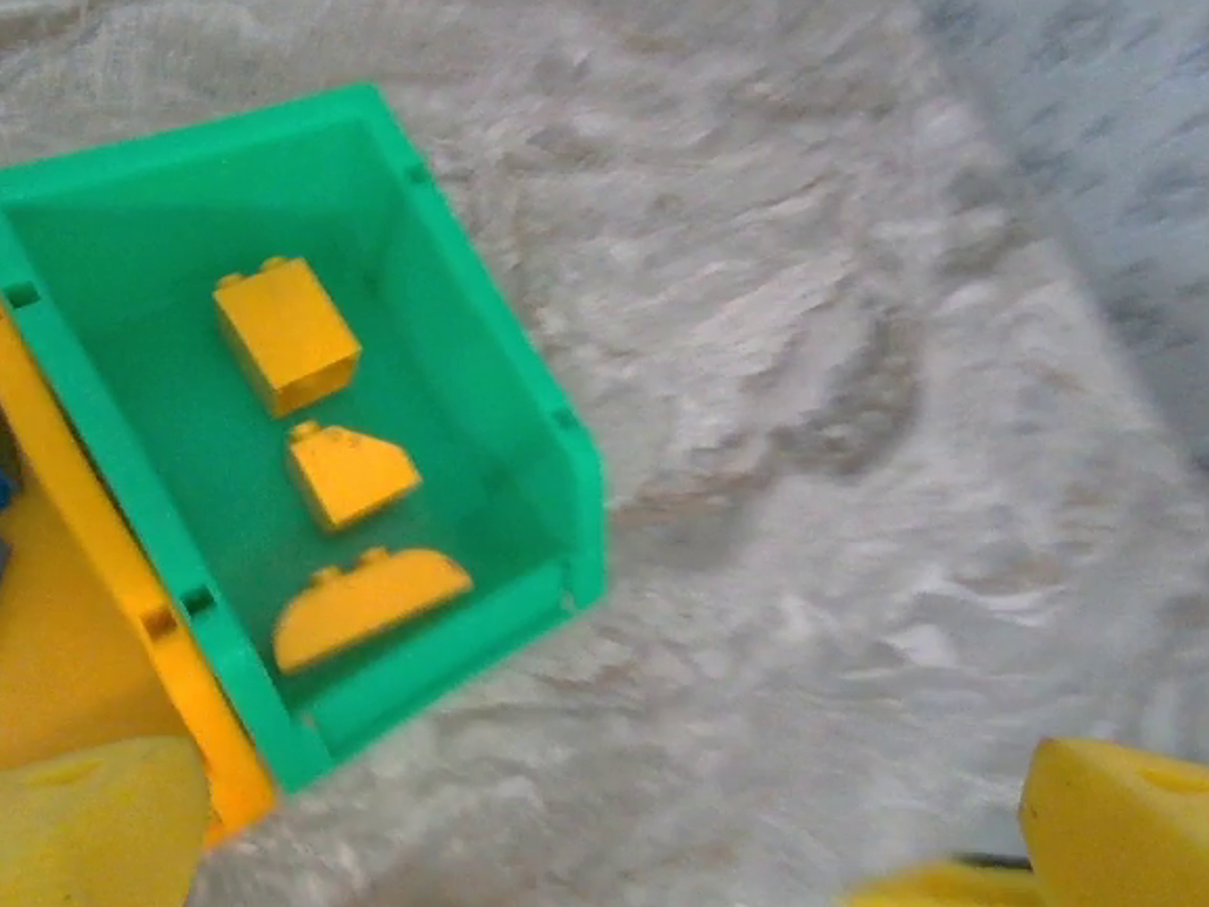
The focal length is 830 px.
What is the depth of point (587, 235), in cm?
36.4
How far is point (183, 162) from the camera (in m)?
0.228
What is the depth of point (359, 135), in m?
0.256
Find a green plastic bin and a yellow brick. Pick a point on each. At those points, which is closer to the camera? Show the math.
Green plastic bin: at (110, 244), depth ≈ 24.0 cm
Yellow brick: at (294, 348), depth ≈ 26.9 cm
Compare the depths: 24.0 < 26.9
Closer to the camera: green plastic bin
